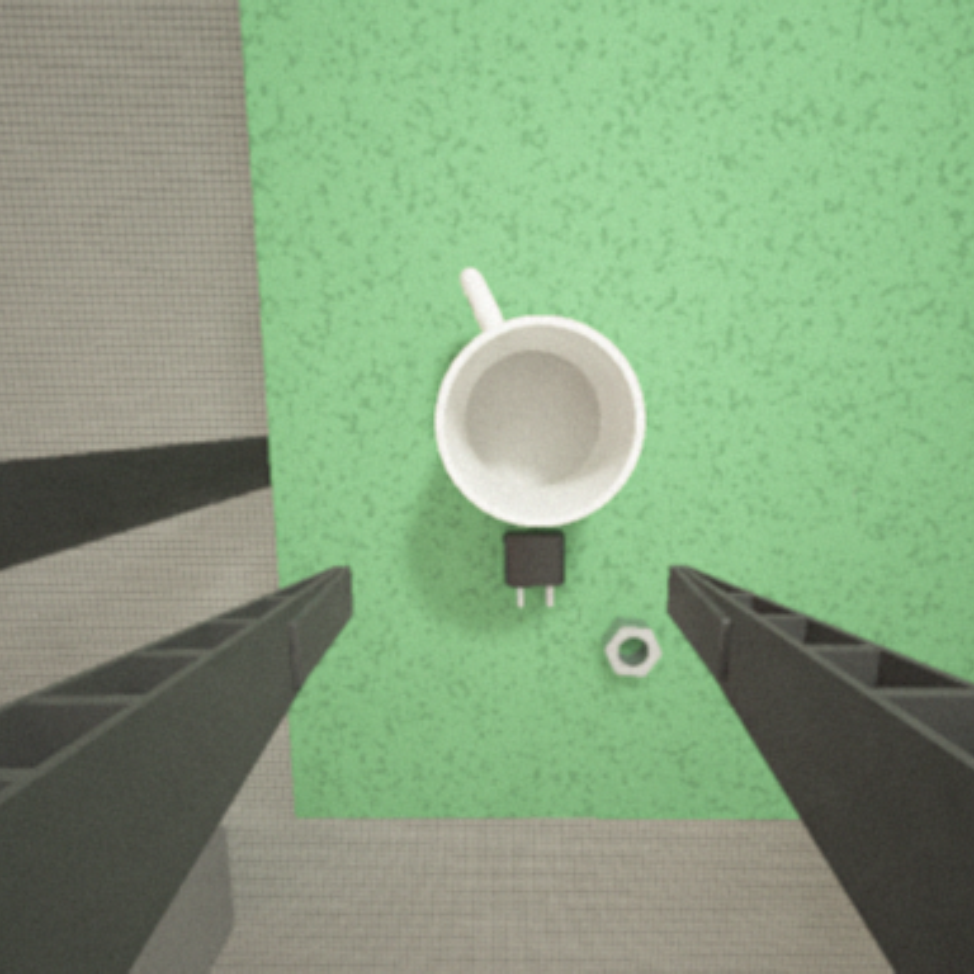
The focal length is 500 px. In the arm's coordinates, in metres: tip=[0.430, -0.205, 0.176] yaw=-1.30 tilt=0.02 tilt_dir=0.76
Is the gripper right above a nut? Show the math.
Nut: pixel (640, 655)
Going straight down, the gripper lands at: (513, 490)
Error right in the image ≈ 0.084 m
Error up in the image ≈ -0.111 m
Image right, in the arm's axes = (cos(yaw), sin(yaw)) = (cos(-1.30), sin(-1.30)) = (0.267, -0.964)
Image up, in the arm's axes = (-sin(yaw), cos(yaw)) = (0.964, 0.267)
Move = error right × image right + error up × image up = 0.084 × (0.267, -0.964) + (-0.111) × (0.964, 0.267) = (-0.085, -0.111) m
New position = tip + move = (0.430, -0.205) + (-0.085, -0.111) = (0.345, -0.316) m
Distance to move = √((-0.085)² + (-0.111)²) = 0.140 m
Lined up (within 0.02 m)? 0.140 ≥ 0.02, so no
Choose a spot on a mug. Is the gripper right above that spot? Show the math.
Mug: pixel (538, 417)
Going straight down, the gripper lands at: (513, 490)
Error right in the image ≈ 0.016 m
Error up in the image ≈ 0.046 m
Image right, in the arm's axes = (cos(yaw), sin(yaw)) = (cos(-1.30), sin(-1.30)) = (0.267, -0.964)
Image up, in the arm's axes = (-sin(yaw), cos(yaw)) = (0.964, 0.267)
Move = error right × image right + error up × image up = 0.016 × (0.267, -0.964) + 0.046 × (0.964, 0.267) = (0.049, -0.003) m
New position = tip + move = (0.430, -0.205) + (0.049, -0.003) = (0.479, -0.208) m
Distance to move = √(0.049² + (-0.003)²) = 0.049 m
Lined up (within 0.02 m)? 0.049 ≥ 0.02, so no
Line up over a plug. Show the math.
Plug: pixel (533, 561)
Going straight down, the gripper lands at: (513, 490)
Error right in the image ≈ 0.013 m
Error up in the image ≈ -0.043 m
Image right, in the arm's axes = (cos(yaw), sin(yaw)) = (cos(-1.30), sin(-1.30)) = (0.267, -0.964)
Image up, in the arm's axes = (-sin(yaw), cos(yaw)) = (0.964, 0.267)
Move = error right × image right + error up × image up = 0.013 × (0.267, -0.964) + (-0.043) × (0.964, 0.267) = (-0.038, -0.024) m
New position = tip + move = (0.430, -0.205) + (-0.038, -0.024) = (0.392, -0.229) m
Distance to move = √((-0.038)² + (-0.024)²) = 0.045 m
Lined up before moving (within 0.02 m)? 0.045 ≥ 0.02, so no
